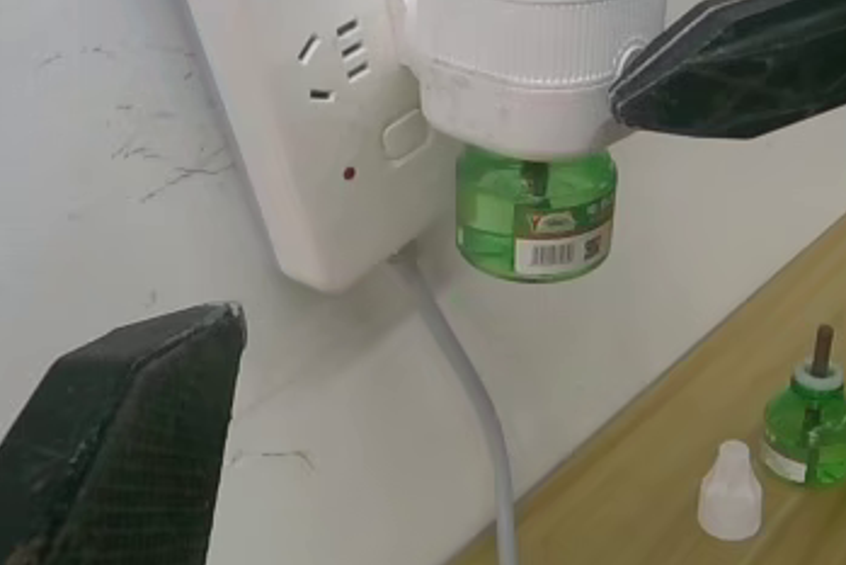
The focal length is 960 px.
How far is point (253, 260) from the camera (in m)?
0.28
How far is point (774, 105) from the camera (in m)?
0.19
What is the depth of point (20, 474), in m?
0.07
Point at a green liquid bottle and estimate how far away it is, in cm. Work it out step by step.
Position in the image: (534, 217)
Edges: (457, 214), (612, 220)
Span in pixels = √((612 - 457)² + (220 - 214)²) = 155 px
Physical span ≈ 4.1 cm
Depth = focal length · physical span / span in pixels = 960 · 4.1 / 155 = 25.4 cm
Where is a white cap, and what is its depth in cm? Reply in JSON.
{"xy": [730, 493], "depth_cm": 40.7}
